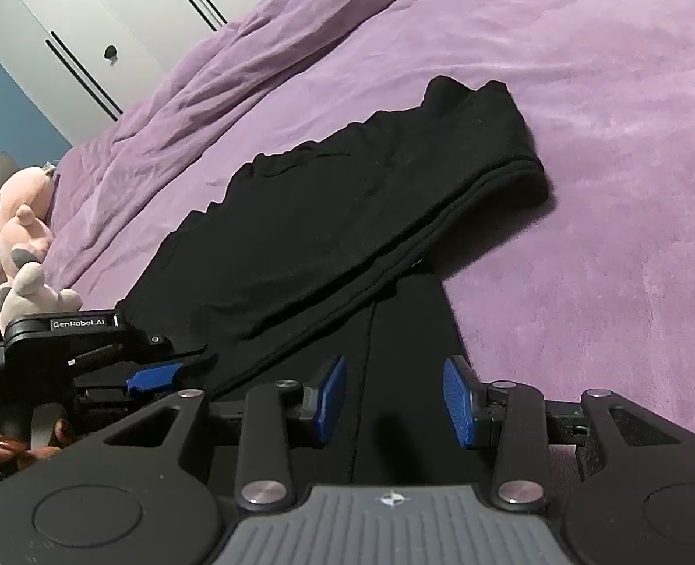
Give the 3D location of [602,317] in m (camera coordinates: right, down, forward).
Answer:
(0.097, 0.015, 0.147)

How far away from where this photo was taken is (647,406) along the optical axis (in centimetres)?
11.5

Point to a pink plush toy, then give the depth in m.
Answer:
[25, 241], 1.027 m

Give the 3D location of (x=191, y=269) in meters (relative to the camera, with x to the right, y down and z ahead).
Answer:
(-0.158, -0.012, 0.421)

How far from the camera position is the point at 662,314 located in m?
0.129

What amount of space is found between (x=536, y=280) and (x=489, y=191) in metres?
0.051

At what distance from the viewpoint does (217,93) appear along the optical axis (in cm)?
80.9

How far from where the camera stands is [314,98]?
57.2 centimetres

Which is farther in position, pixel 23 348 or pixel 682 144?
pixel 23 348

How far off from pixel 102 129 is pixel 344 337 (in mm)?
2586

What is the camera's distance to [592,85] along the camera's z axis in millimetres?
234

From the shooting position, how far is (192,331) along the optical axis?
337 mm

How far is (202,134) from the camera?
82.4 centimetres

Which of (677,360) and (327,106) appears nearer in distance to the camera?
(677,360)

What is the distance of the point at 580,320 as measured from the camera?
15.3 cm

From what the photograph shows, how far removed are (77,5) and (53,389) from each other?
7.929 ft

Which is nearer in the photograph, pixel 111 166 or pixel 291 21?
pixel 291 21

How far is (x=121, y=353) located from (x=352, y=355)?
0.153 m
